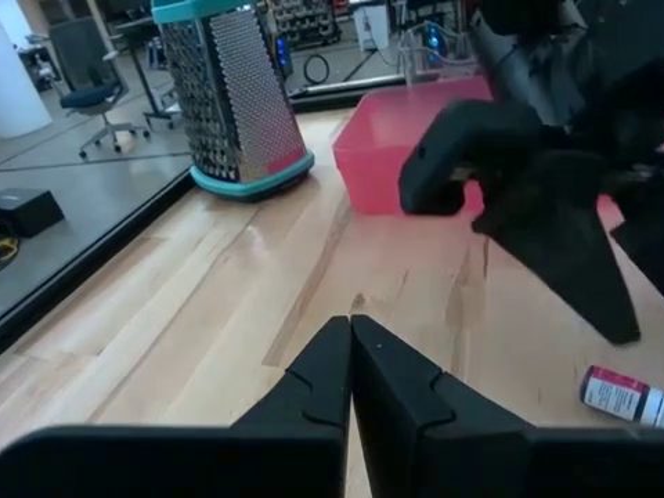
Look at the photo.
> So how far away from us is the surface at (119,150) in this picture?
about 417.8 cm
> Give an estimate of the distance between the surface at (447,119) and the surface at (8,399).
about 33.5 cm
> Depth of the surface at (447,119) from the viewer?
about 18.5 cm
